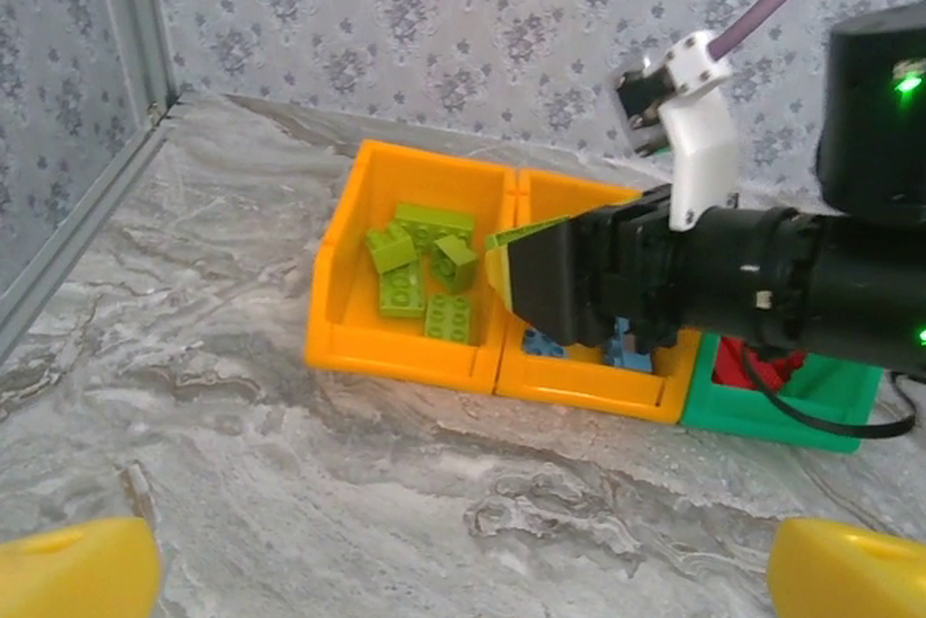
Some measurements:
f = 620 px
Question: Right or left: which way to slide the gripper toward the orange bin at (400, 345)?
Answer: Left

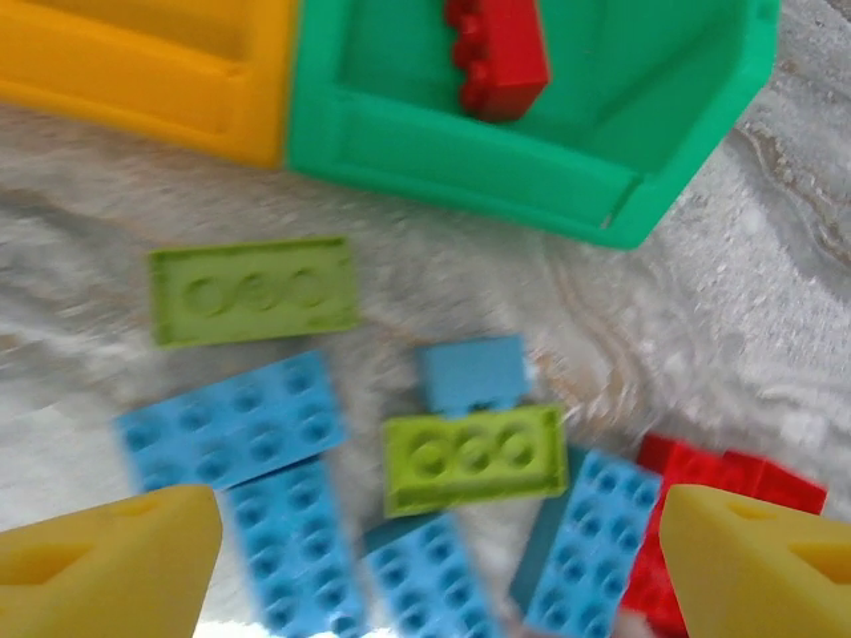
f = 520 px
Question: Right or left: which way to slide the gripper toward the red brick at (499, 53)?
Answer: Right

